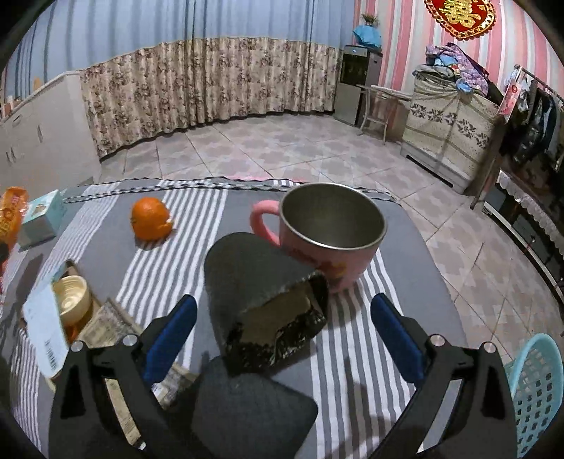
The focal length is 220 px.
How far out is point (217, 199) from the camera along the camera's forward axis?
261 mm

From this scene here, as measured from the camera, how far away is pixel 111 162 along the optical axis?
1.401 m

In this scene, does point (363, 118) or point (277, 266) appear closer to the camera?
point (277, 266)

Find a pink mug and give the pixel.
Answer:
(331, 233)

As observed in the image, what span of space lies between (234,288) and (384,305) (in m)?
0.073

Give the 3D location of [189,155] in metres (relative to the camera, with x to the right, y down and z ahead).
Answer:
(-0.693, -0.565, 1.433)

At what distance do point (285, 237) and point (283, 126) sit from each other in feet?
6.917

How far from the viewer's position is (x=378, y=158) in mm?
1608

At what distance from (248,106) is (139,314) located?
2388 millimetres

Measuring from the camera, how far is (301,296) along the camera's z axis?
113 mm

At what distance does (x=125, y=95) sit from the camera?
4.100 feet

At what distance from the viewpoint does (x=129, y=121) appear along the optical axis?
4.719 feet

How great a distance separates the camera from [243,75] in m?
1.769

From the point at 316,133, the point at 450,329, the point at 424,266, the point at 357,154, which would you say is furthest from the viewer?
the point at 316,133

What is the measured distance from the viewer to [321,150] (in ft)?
5.176

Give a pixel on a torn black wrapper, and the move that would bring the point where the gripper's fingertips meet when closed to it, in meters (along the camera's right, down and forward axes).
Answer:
(261, 299), offset (-0.011, -0.007, -0.038)

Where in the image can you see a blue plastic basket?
(535, 392)

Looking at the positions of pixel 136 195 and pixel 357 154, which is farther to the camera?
pixel 357 154

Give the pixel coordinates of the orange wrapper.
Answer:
[10, 216]

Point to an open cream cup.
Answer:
(72, 299)

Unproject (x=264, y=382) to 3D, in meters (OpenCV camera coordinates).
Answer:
(-0.012, 0.094, 0.112)

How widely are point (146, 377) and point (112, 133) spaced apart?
224.3 cm
